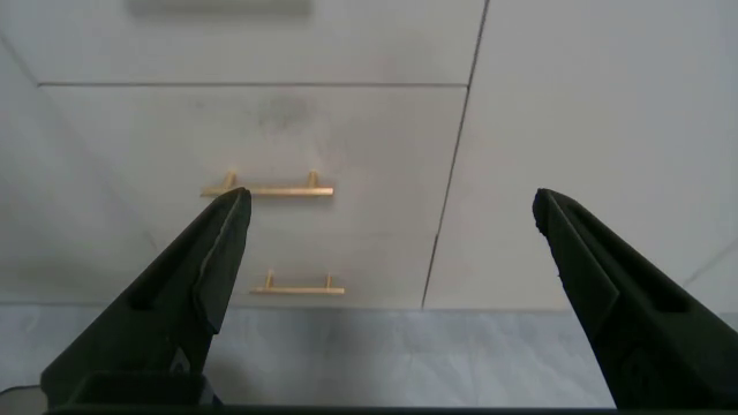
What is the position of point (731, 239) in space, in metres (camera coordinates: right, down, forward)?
(0.577, 0.055, 0.592)

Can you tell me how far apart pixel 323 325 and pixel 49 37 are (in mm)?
606

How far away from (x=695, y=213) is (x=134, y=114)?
0.760 m

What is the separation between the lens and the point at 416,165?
1.557ft

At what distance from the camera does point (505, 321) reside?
75.5cm

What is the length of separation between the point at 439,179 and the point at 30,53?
0.447 meters

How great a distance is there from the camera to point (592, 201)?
518 millimetres

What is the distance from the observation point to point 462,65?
381mm

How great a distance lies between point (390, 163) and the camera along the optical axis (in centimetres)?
47.4

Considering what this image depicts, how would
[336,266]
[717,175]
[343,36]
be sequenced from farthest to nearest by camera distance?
[336,266] > [717,175] > [343,36]

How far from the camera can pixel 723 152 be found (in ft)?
1.507

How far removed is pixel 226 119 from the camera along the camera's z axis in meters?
0.422

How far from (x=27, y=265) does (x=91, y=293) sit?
13.3cm

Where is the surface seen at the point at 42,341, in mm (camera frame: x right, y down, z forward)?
(-658, 279, 762)

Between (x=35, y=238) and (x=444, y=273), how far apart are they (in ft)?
2.221

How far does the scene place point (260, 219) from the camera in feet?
1.827

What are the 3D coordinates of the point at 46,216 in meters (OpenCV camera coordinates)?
(-0.472, 0.017, 0.555)

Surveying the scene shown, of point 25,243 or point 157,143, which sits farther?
point 25,243

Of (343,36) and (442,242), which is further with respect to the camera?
(442,242)

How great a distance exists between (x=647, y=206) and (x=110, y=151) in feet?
2.359

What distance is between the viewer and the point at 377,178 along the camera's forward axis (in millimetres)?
493

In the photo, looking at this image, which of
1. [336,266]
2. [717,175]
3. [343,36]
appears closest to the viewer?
[343,36]

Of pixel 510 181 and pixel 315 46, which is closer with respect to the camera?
pixel 315 46
